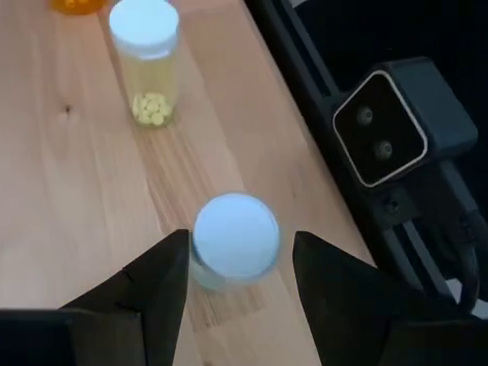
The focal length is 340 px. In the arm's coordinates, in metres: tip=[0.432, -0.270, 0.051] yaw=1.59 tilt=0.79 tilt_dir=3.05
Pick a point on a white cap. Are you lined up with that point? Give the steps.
White cap: pixel (143, 19)
Where the gripper would land if lowered vertically: (243, 249)
Error right in the picture ≈ -0.038 m
Error up in the picture ≈ 0.086 m
Picture right, in the arm's axes = (cos(yaw), sin(yaw)) = (cos(1.59), sin(1.59)) = (-0.019, 1.000)
Picture up, in the arm's axes = (-sin(yaw), cos(yaw)) = (-1.000, -0.019)
Move = error right · picture right + error up · picture up = -0.038 · (-0.019, 1.000) + 0.086 · (-1.000, -0.019) = (-0.085, -0.040) m
New position = tip + move = (0.432, -0.270) + (-0.085, -0.040) = (0.347, -0.310) m
Length of the move = √((-0.085)² + (-0.040)²) = 0.094 m
Lined up (within 0.02 m)? 0.094 ≥ 0.02, so no
